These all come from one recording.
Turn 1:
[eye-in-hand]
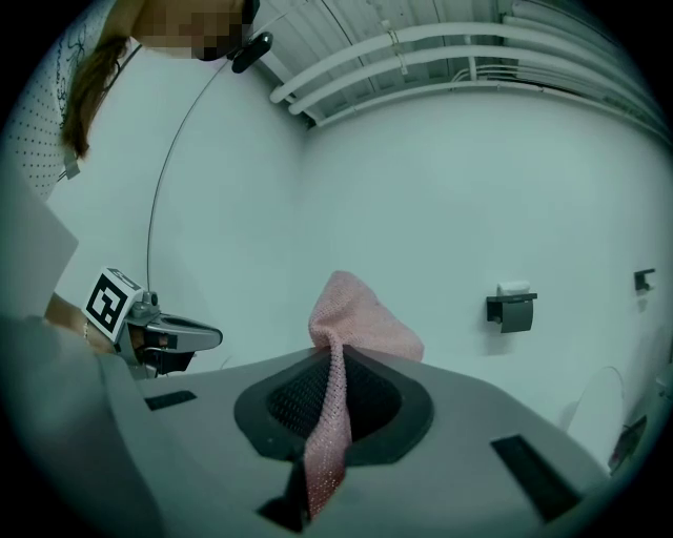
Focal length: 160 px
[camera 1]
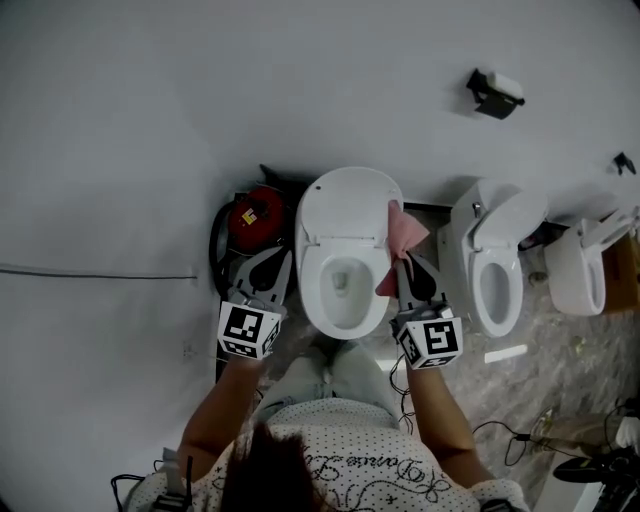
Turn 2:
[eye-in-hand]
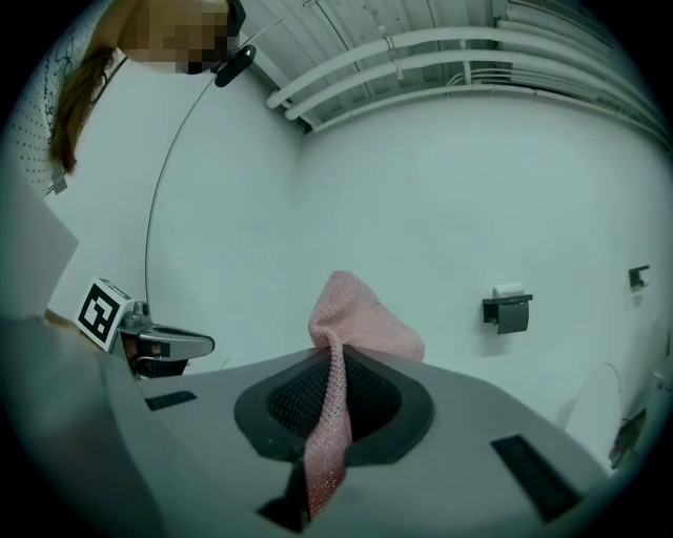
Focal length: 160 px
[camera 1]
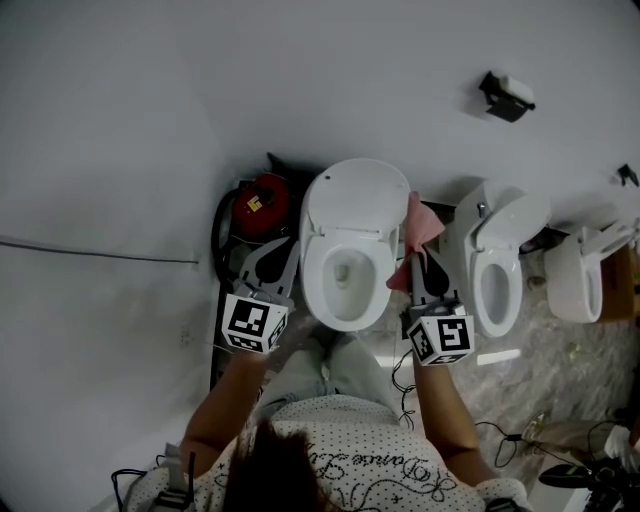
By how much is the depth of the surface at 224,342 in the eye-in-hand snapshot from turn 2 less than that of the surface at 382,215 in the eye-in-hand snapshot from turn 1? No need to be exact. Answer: 19 centimeters
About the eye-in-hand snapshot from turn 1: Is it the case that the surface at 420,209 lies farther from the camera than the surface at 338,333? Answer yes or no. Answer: yes
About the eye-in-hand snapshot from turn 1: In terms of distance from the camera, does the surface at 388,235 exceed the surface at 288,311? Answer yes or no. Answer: no
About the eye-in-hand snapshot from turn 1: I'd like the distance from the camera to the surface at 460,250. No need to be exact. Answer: 58 centimeters
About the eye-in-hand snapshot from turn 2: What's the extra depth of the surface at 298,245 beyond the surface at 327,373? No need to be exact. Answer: 93 centimeters
